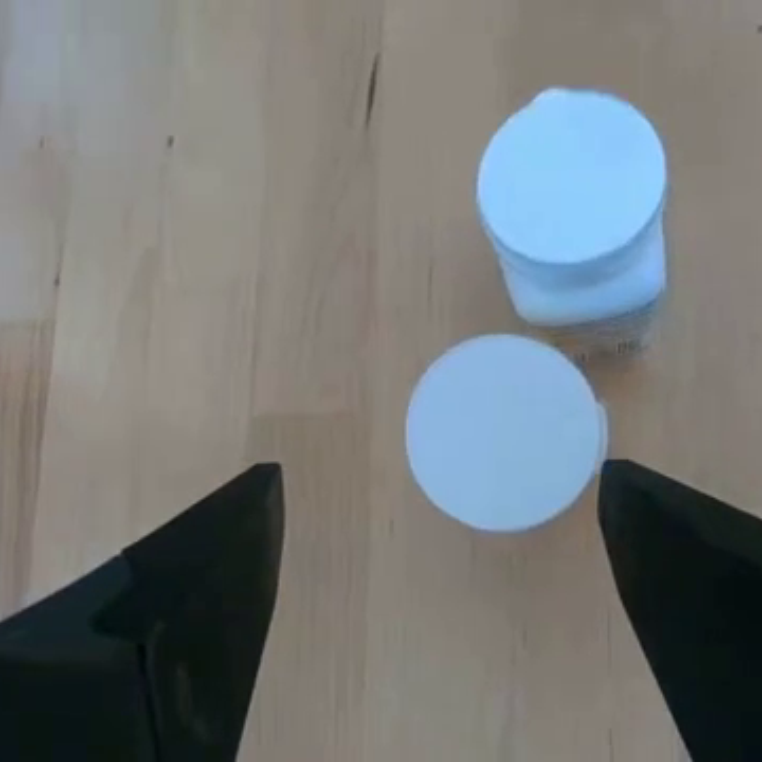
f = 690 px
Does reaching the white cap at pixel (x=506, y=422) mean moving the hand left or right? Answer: right
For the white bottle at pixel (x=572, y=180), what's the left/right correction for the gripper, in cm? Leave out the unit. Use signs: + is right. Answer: 2.7
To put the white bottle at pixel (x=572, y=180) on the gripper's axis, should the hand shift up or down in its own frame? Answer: up
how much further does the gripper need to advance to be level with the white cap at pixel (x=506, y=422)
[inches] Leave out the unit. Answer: 1.8
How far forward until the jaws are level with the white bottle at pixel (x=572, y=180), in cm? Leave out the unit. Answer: 5.1
